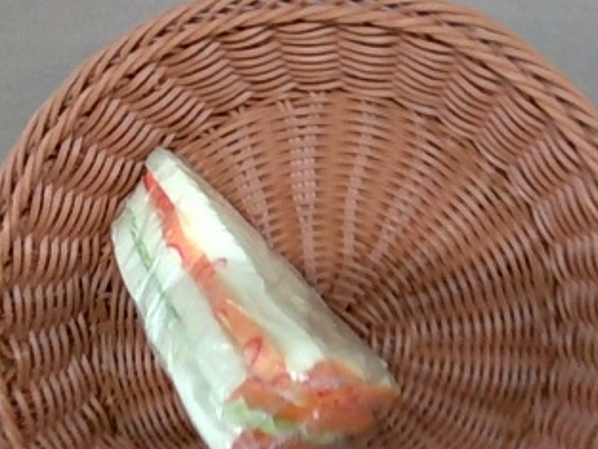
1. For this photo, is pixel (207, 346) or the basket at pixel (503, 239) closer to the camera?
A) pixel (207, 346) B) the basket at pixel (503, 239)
A)
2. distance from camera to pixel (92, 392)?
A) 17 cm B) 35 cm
B)
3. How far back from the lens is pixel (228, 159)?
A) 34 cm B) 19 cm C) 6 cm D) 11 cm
A)
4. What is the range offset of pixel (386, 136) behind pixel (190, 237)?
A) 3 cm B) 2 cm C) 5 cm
C)
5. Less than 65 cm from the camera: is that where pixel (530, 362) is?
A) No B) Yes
B)
